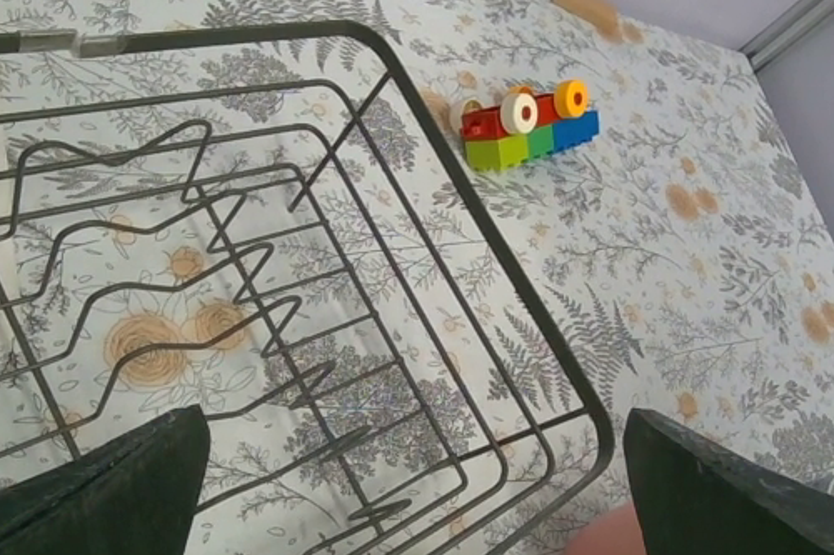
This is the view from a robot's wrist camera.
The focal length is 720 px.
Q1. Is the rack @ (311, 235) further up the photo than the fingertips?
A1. Yes.

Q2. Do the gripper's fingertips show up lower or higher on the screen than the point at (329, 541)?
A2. The gripper's fingertips are higher in the image.

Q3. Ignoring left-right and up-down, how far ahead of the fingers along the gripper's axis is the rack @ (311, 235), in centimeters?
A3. Something like 24.1 cm.

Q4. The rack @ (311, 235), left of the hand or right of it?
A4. For the rack @ (311, 235), it's left.

